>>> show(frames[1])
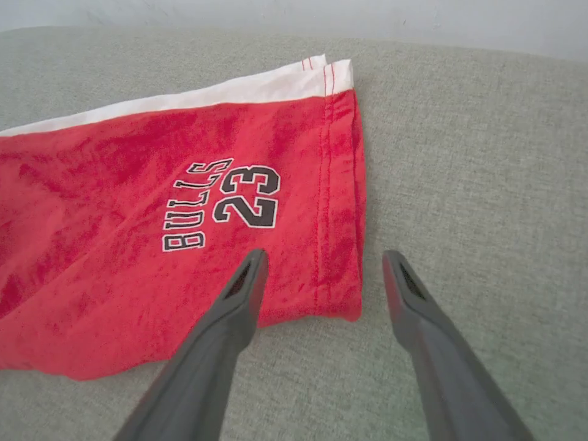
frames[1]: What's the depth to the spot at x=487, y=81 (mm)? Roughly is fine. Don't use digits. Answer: One hundred eighty-four millimetres.
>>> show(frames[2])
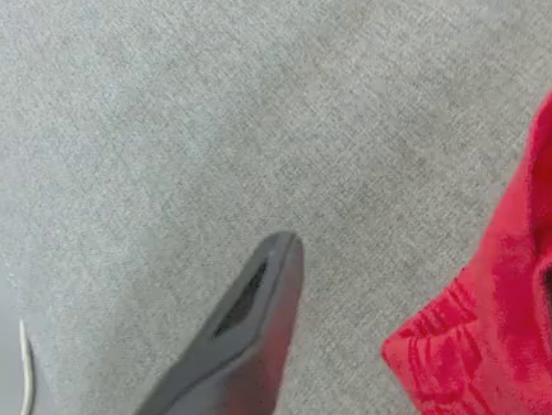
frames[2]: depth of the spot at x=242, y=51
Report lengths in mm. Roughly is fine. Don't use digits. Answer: Two hundred thirty-five millimetres.
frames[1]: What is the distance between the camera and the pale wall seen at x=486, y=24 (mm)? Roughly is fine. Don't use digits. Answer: Two hundred seventy-one millimetres.
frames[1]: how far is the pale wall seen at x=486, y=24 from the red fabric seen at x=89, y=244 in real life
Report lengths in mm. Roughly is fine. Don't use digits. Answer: Three hundred seventy-six millimetres.
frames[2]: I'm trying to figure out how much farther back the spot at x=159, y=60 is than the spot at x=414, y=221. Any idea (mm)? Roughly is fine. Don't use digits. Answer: Ninety millimetres.
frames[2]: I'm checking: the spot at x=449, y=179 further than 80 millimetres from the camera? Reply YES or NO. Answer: YES.
